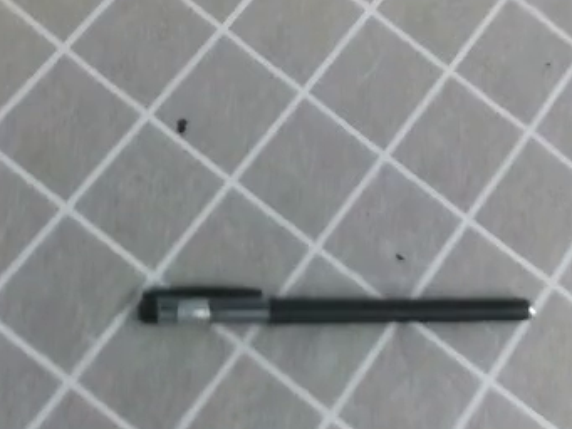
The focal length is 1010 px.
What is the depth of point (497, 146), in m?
0.392
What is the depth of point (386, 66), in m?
0.393
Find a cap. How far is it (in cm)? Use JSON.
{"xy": [198, 309], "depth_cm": 34.6}
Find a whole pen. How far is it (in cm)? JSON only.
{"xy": [336, 312], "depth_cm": 35.5}
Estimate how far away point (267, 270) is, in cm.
35.8
